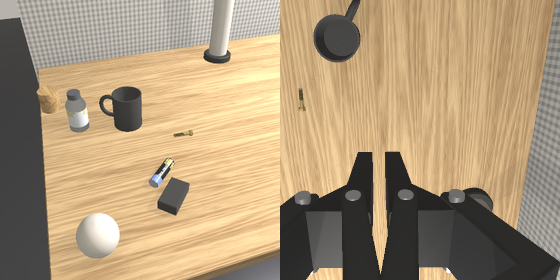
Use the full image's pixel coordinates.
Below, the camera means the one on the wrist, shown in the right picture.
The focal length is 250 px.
the bolt located at (301,101) distance to camera (mm) = 440
distance camera to the mug located at (338,35) (mm) = 414
the spot at pixel (453,183) depth from viewpoint (mm) = 598
the spot at pixel (316,112) depth (mm) = 465
camera depth of the spot at pixel (297,85) (mm) = 436
